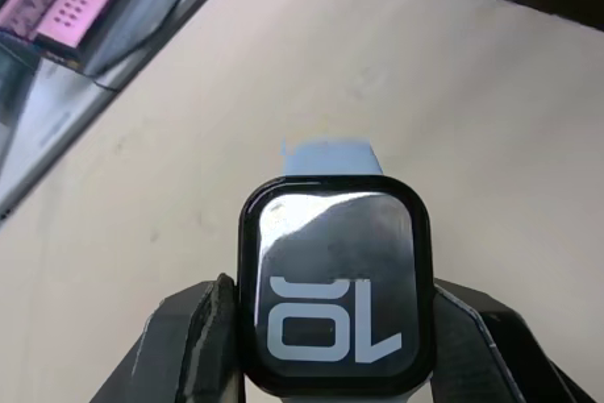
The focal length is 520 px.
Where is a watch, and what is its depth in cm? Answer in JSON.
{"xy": [336, 283], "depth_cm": 8.9}
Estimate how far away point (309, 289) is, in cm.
8.9
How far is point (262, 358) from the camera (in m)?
0.086
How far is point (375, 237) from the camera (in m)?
0.092
